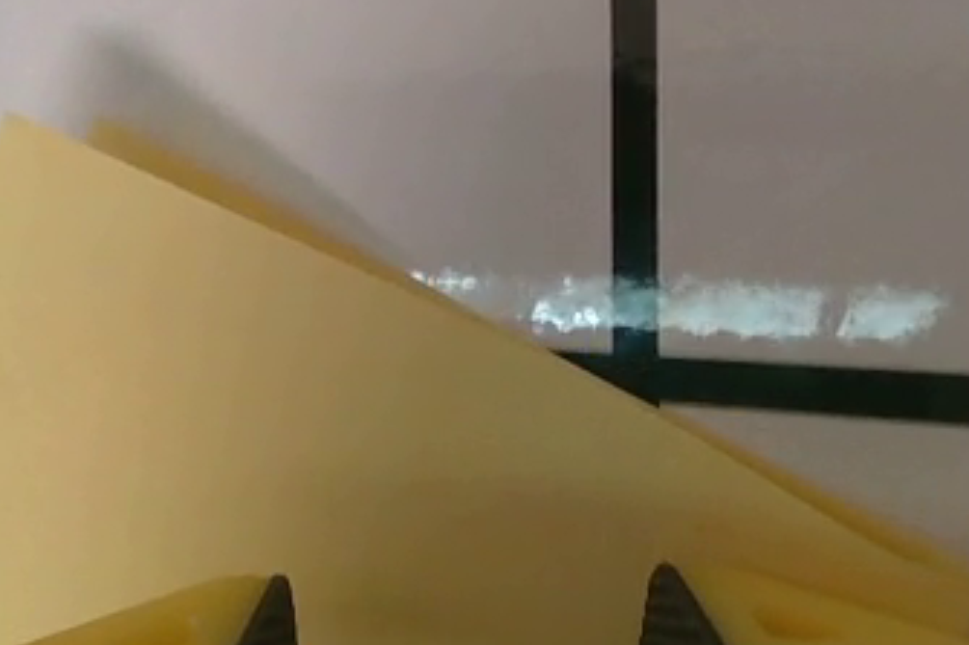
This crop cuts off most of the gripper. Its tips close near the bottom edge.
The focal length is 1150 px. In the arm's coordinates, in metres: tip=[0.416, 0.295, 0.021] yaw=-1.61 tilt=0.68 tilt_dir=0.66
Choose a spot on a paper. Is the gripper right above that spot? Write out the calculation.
Paper: pixel (279, 429)
Going straight down, the gripper lands at: (514, 605)
Gap right in the image: about -0.024 m
Gap up in the image: about 0.014 m
Image right, in the arm's axes = (cos(yaw), sin(yaw)) = (cos(-1.61), sin(-1.61)) = (-0.039, -0.999)
Image up, in the arm's axes = (-sin(yaw), cos(yaw)) = (0.999, -0.039)
Move = gap right * image right + gap up * image up = -0.024 * (-0.039, -0.999) + 0.014 * (0.999, -0.039) = (0.015, 0.023) m
New position = tip + move = (0.416, 0.295) + (0.015, 0.023) = (0.431, 0.318) m
Distance to move = sqrt(0.015^2 + 0.023^2) = 0.027 m
Lined up (within 0.02 m)? 0.027 >= 0.02, so no
